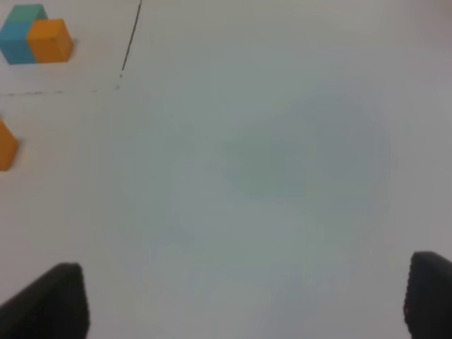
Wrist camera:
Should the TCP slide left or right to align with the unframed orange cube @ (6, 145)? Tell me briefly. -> The unframed orange cube @ (6, 145)? left.
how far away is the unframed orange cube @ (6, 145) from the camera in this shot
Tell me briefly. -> That's 450 mm.
